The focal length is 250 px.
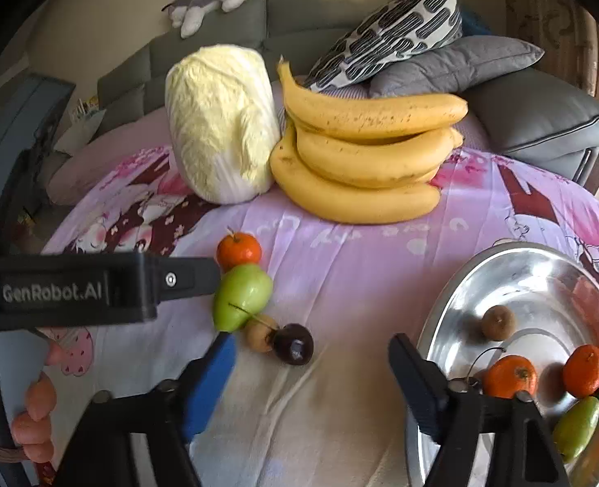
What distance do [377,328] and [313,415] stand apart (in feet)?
0.236

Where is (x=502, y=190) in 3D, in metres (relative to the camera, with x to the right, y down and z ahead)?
(0.250, -0.073, 0.233)

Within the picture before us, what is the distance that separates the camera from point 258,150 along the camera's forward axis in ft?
0.600

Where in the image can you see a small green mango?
(577,429)

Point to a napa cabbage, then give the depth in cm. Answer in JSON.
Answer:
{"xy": [222, 126], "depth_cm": 18.5}

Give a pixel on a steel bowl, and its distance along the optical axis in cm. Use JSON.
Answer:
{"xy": [461, 302], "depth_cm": 13.5}

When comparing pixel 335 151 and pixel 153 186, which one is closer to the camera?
pixel 335 151

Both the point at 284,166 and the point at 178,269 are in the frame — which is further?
the point at 284,166

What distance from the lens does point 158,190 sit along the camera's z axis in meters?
0.338

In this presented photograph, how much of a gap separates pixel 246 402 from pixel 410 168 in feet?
0.727

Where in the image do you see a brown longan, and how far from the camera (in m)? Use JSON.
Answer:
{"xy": [259, 333], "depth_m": 0.154}

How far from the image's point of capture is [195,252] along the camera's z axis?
0.234 metres

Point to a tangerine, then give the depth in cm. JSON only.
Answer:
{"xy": [239, 250], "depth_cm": 19.5}

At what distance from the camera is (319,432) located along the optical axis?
0.117 m

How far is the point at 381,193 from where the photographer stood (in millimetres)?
216

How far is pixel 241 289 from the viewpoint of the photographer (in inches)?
6.43

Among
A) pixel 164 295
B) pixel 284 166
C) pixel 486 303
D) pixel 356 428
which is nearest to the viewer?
pixel 164 295

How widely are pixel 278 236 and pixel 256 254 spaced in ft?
0.112

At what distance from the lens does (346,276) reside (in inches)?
7.50

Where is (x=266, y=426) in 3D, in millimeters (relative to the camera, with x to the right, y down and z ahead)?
(-22, 111, 124)

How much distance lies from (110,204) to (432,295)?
472 millimetres

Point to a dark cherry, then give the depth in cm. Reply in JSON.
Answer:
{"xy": [293, 344], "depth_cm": 14.3}

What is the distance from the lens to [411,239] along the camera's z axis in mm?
203
